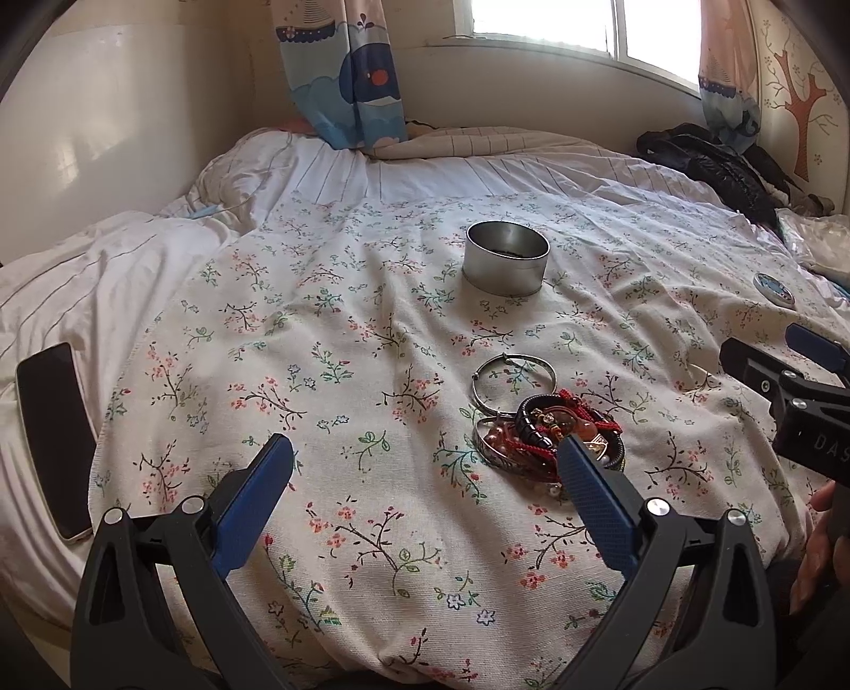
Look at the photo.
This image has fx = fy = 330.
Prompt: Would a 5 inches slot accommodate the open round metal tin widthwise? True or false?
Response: true

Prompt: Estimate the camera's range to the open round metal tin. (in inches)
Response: The depth is 12.8 inches.

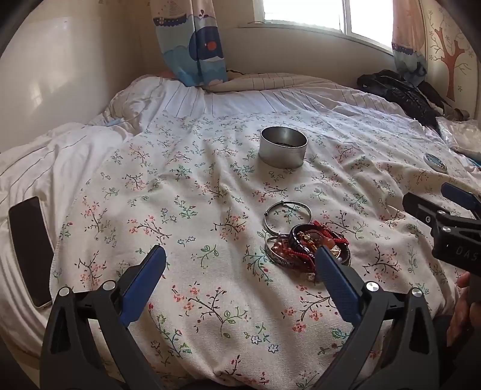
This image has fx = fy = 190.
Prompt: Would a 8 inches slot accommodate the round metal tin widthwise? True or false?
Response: true

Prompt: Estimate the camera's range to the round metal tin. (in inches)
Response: The depth is 12.8 inches.

